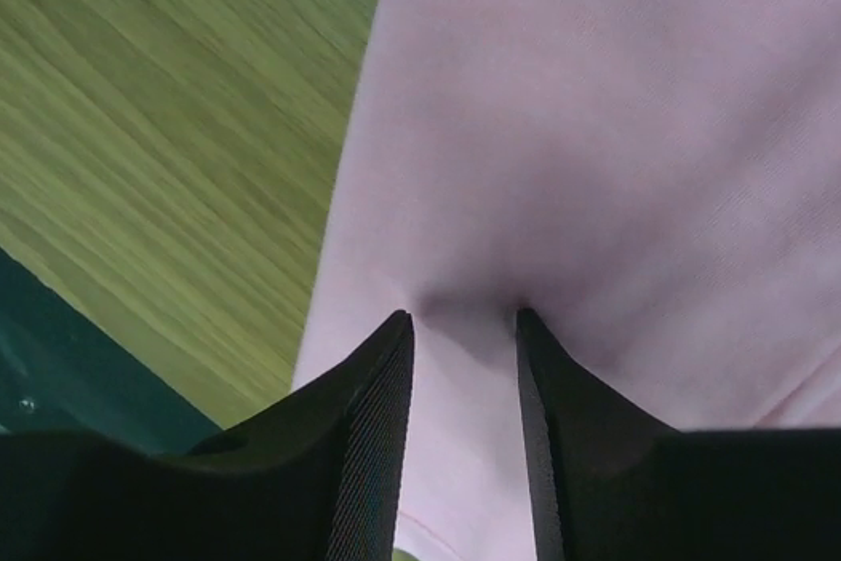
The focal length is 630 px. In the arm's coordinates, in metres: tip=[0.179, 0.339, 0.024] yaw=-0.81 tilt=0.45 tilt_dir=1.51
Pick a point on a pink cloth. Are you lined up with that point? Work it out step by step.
Pink cloth: pixel (677, 99)
Spot straight below the gripper: (467, 317)
Error right in the picture ~ 0.041 m
Error up in the picture ~ 0.058 m
Picture right, in the arm's axes = (cos(yaw), sin(yaw)) = (cos(-0.81), sin(-0.81)) = (0.689, -0.724)
Picture up, in the arm's axes = (-sin(yaw), cos(yaw)) = (0.724, 0.689)
Move = error right * picture right + error up * picture up = 0.041 * (0.689, -0.724) + 0.058 * (0.724, 0.689) = (0.070, 0.010) m
New position = tip + move = (0.179, 0.339) + (0.070, 0.010) = (0.249, 0.349) m
Length of the move = sqrt(0.070**2 + 0.010**2) = 0.071 m
Lined up (within 0.02 m)? 0.071 >= 0.02, so no
